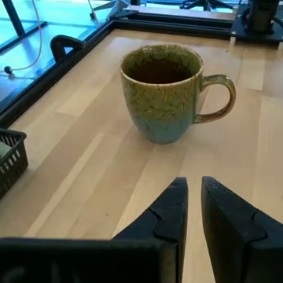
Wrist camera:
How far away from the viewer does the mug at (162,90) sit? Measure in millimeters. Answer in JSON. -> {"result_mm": 280}
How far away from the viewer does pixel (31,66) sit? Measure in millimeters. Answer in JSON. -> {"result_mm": 2368}
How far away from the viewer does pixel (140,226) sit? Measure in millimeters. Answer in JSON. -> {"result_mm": 64}
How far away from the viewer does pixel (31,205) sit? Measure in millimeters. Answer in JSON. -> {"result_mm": 317}
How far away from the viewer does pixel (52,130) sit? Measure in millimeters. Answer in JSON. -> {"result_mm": 411}
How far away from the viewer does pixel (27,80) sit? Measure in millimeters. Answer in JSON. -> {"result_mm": 2204}
